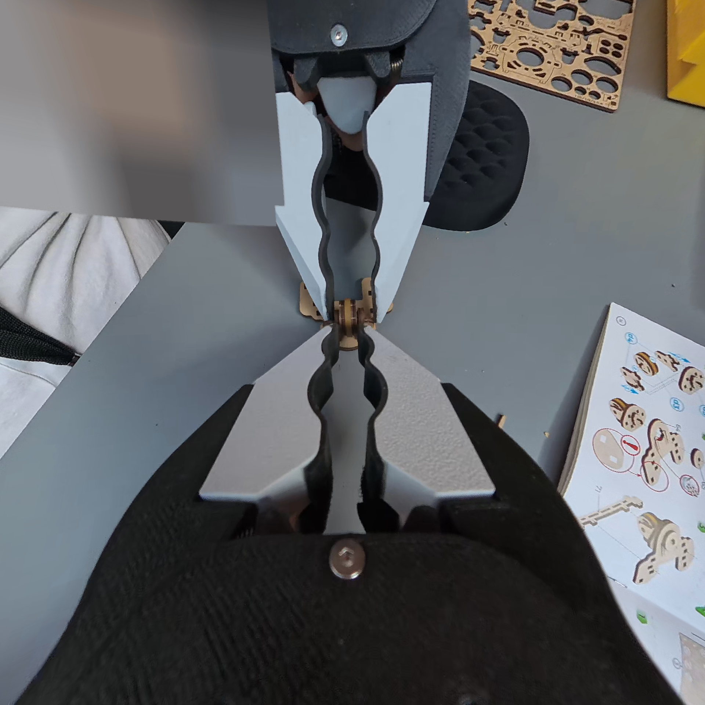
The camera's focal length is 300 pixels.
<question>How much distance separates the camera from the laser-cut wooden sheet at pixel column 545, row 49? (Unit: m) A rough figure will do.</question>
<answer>I'd say 0.26 meters.</answer>
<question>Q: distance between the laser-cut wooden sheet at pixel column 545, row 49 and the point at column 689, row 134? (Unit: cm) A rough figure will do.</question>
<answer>About 14 centimeters.</answer>
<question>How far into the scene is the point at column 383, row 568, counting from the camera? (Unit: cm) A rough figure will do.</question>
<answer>Its depth is about 5 centimeters.</answer>
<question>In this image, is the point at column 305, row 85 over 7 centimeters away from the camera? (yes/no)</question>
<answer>yes</answer>
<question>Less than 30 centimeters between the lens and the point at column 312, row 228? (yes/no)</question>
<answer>yes</answer>
